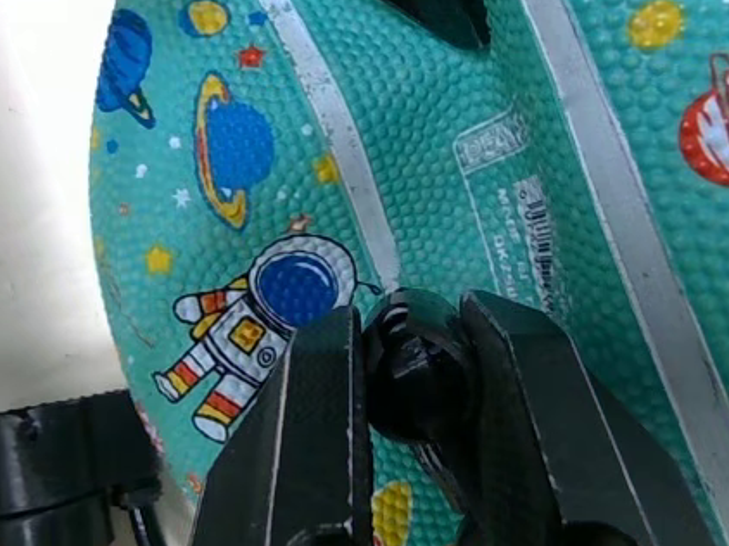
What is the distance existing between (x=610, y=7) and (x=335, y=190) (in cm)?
4.8

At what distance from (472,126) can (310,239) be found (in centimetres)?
3.1

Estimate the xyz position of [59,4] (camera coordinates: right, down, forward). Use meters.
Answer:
(-0.086, -0.075, 0.184)

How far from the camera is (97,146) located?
116 mm

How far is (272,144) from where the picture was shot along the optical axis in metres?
0.11

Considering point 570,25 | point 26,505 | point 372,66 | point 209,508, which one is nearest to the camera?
point 209,508

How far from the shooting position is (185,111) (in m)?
0.11

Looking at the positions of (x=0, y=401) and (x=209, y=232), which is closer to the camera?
(x=209, y=232)

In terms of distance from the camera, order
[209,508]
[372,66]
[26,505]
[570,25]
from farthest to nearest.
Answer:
[26,505] > [372,66] > [570,25] > [209,508]

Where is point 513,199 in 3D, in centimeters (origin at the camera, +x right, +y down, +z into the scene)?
(2.3, -1.1, 10.4)

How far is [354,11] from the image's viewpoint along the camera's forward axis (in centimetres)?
10.8

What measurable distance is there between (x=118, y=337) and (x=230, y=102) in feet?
0.16

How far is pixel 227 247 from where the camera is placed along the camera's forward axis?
4.36 inches

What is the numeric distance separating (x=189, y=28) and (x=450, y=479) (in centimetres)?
8.3

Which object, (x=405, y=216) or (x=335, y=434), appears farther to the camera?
(x=405, y=216)

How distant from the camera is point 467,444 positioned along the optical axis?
3.59 inches

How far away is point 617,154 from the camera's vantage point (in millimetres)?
84

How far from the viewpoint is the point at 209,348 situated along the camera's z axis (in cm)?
11.3

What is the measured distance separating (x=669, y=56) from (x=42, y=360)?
16.6 centimetres

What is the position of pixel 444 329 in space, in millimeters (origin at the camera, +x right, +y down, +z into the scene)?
(11, 8, 96)

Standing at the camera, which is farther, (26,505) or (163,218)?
(26,505)

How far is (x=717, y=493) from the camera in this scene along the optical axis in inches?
3.30
